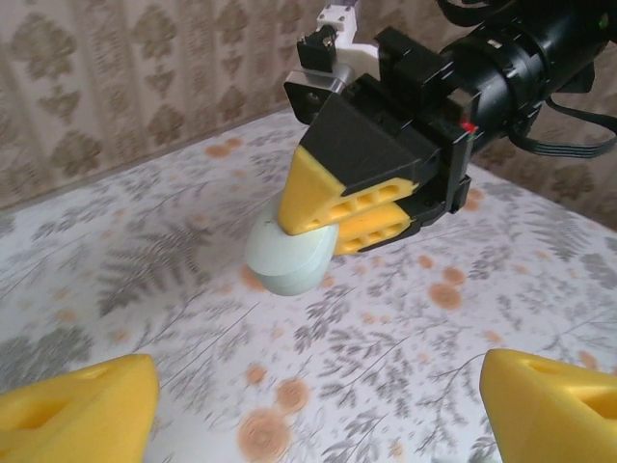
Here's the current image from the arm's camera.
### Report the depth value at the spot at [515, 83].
About 7 in.

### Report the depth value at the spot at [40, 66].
About 17 in.

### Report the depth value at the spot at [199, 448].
About 11 in.

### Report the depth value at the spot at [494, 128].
About 8 in.

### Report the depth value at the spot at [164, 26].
About 20 in.

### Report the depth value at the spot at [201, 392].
About 13 in.

